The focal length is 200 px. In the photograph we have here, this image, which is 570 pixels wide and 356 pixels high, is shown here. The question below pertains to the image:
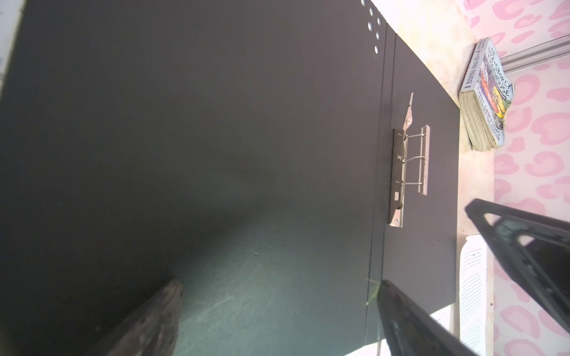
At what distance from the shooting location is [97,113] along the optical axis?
83 mm

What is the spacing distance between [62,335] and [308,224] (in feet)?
0.42

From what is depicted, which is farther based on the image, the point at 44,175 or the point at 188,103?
the point at 188,103

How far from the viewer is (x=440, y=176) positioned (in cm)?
29.6

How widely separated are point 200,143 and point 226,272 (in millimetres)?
69

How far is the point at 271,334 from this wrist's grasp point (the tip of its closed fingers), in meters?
0.06

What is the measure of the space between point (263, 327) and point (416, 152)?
25.0 cm

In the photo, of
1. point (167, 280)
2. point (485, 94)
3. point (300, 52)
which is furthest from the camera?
point (485, 94)

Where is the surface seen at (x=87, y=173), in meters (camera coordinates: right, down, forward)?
(-0.078, -0.002, 0.081)

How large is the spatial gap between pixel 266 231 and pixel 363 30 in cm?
19.9

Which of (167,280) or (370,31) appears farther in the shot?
(370,31)

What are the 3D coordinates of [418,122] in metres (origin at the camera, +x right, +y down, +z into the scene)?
(0.181, -0.067, 0.256)

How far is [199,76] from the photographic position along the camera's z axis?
10.6 centimetres

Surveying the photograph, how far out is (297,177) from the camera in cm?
14.2

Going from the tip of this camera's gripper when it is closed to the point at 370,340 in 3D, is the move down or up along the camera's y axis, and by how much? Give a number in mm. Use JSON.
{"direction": "down", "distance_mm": 96}

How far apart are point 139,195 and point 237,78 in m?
0.08

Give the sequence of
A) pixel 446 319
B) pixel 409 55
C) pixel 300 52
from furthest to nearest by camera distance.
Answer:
1. pixel 446 319
2. pixel 409 55
3. pixel 300 52

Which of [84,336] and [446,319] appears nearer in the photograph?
[84,336]

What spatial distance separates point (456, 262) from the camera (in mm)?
333

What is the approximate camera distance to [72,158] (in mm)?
79

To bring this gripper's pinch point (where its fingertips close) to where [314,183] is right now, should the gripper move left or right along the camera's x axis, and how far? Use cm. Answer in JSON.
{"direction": "right", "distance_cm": 2.8}

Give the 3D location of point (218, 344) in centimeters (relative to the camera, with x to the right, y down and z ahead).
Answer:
(-3.3, 8.7, 11.1)

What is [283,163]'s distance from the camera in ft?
0.44

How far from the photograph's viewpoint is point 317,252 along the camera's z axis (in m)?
0.15

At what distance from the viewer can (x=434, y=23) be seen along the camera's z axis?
11.74 inches

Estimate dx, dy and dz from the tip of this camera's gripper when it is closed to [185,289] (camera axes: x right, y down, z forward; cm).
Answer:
(-4.6, 0.2, 0.7)

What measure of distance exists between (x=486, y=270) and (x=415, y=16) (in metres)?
0.52
